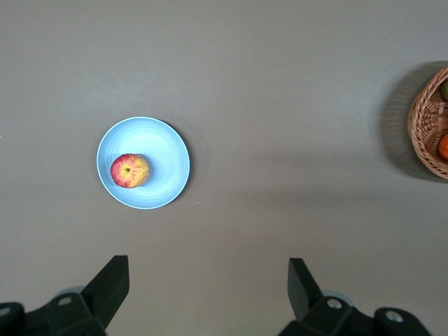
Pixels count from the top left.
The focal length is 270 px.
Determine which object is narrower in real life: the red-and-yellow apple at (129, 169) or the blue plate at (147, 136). red-and-yellow apple
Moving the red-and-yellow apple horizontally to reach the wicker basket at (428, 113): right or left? right
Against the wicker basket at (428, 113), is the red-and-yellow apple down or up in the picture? down
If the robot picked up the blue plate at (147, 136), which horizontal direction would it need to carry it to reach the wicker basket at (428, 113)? right
